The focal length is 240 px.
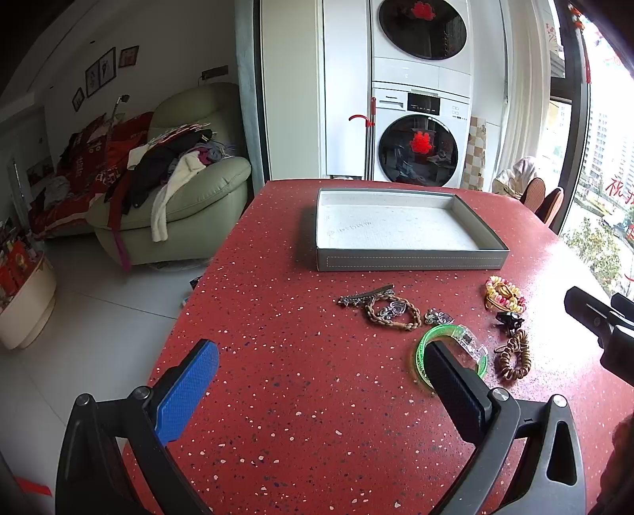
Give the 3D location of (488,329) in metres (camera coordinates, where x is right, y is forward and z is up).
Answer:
(0.194, 0.226, -0.067)

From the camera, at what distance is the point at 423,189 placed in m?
0.56

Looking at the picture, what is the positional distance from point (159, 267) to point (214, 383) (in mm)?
1315

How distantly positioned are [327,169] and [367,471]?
59.05 inches

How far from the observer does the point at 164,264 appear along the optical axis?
123.1 cm

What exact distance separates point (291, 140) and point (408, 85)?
28.64 inches

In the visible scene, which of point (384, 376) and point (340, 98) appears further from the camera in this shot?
point (340, 98)

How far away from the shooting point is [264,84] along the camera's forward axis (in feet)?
2.84

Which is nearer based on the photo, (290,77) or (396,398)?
(396,398)

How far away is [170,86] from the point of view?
4.648ft

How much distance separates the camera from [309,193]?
528 mm

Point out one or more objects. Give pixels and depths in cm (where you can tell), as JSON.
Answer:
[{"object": "silver clip", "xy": [390, 311], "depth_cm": 24.9}, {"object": "pink-and-yellow bead bracelet", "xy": [504, 297]}, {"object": "brown coil hair tie", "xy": [514, 355]}, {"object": "green bangle", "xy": [456, 335]}, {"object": "empty grey tray", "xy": [408, 262], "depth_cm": 29.9}]

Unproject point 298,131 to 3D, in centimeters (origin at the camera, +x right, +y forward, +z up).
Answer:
(-10.0, 100.7, 65.0)

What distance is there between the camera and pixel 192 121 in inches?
47.63

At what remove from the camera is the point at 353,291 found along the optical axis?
0.28m

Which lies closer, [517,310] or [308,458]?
[308,458]

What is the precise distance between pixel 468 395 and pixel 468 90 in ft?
5.15

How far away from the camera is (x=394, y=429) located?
0.16 m
